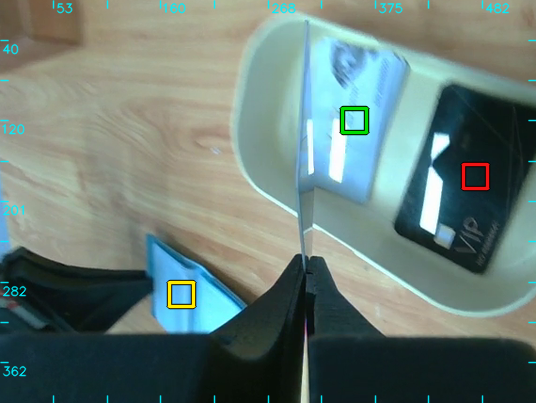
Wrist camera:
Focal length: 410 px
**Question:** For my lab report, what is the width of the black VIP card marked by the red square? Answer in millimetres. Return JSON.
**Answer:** {"estimate_mm": 52}

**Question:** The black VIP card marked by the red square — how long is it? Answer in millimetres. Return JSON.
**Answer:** {"estimate_mm": 85}

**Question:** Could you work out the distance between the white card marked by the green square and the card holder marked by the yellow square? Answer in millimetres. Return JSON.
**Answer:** {"estimate_mm": 241}

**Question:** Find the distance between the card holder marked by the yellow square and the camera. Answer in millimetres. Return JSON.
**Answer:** {"estimate_mm": 372}

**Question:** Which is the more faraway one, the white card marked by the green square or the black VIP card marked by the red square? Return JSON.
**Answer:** {"estimate": "white card"}

